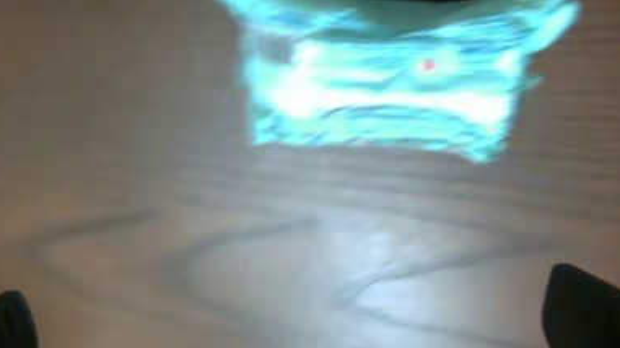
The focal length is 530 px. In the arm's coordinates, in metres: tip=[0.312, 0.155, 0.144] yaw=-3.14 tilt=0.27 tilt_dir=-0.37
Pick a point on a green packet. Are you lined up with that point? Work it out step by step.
Green packet: at (392, 72)
Where the gripper would land: (353, 124)
Error right in the image ≈ 0.013 m
Error up in the image ≈ 0.023 m
Image right, in the arm's axes = (cos(yaw), sin(yaw)) = (cos(-3.14), sin(-3.14)) = (-1.000, -0.002)
Image up, in the arm's axes = (-sin(yaw), cos(yaw)) = (0.002, -1.000)
Move = error right × image right + error up × image up = 0.013 × (-1.000, -0.002) + 0.023 × (0.002, -1.000) = (-0.013, -0.023) m
Goal = tip + move = (0.312, 0.155) + (-0.013, -0.023) = (0.299, 0.132) m
Distance to move = √((-0.013)² + (-0.023)²) = 0.026 m
Lined up (within 0.02 m)? 0.026 ≥ 0.02, so no
